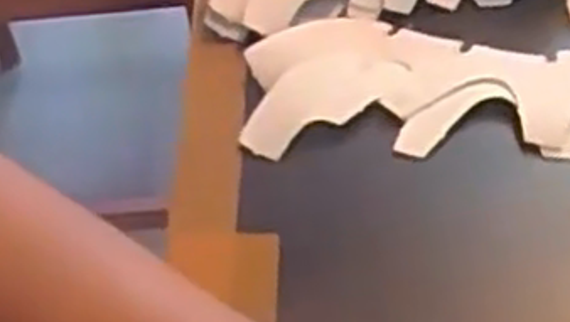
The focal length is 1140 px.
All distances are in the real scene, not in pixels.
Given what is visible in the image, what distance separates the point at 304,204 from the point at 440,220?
57 mm

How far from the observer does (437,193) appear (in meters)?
0.454

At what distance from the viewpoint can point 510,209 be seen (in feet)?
1.449

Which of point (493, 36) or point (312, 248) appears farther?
point (493, 36)

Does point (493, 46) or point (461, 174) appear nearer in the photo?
point (461, 174)

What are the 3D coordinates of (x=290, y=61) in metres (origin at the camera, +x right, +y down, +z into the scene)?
(0.003, -0.044, 0.507)

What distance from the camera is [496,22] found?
1.725 ft

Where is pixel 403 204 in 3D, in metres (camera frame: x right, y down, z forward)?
(0.048, 0.018, 0.454)

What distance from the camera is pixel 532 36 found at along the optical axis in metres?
0.508

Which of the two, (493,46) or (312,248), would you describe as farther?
(493,46)

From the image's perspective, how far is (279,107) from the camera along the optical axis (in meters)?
0.488

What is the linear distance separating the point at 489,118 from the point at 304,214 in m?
0.089

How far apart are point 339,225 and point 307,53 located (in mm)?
94

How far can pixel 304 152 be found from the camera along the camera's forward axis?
0.479m

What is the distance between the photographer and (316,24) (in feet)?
1.732

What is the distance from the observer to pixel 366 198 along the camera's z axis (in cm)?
45.9

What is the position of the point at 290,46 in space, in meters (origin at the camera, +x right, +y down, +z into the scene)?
(0.003, -0.052, 0.513)

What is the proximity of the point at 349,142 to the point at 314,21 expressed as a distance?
0.257 feet

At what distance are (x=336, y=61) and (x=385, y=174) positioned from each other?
0.066 m

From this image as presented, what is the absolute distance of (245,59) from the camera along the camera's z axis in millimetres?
514

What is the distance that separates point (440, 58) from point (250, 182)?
104 mm
